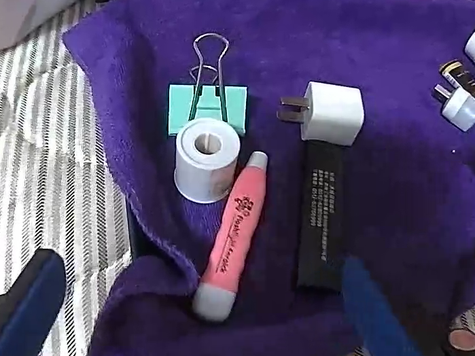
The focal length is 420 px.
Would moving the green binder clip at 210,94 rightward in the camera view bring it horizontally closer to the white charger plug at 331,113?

Yes.

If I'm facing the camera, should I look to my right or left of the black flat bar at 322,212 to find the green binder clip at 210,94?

Right.

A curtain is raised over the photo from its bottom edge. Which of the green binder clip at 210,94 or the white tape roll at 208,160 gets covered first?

The white tape roll.

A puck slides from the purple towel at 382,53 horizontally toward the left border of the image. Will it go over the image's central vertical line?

Yes.

